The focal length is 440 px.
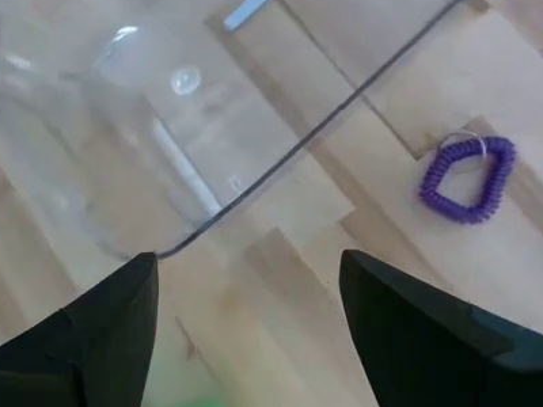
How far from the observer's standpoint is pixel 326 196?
27.3 centimetres

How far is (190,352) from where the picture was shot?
0.28m

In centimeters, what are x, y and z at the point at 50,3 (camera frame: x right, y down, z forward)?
(-15.9, -14.5, 30.1)

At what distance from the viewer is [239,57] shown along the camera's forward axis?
28.3 cm

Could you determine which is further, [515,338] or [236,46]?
[236,46]

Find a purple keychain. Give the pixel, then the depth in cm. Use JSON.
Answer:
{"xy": [469, 177], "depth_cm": 26.5}

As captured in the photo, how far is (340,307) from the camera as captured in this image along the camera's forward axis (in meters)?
0.27

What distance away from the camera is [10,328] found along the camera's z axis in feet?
0.95

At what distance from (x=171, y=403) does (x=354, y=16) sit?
0.876 feet

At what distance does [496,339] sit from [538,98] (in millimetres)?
239

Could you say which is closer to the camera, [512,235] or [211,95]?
[512,235]

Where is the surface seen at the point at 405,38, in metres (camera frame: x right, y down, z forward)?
(0.078, -0.098, 0.273)

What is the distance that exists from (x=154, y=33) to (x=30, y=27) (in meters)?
0.10

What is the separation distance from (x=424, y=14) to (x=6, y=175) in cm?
29.6

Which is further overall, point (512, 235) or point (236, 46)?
point (236, 46)

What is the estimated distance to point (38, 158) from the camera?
11.63 inches

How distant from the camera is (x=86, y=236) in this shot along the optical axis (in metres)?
0.29

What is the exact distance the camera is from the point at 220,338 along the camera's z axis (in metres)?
0.28
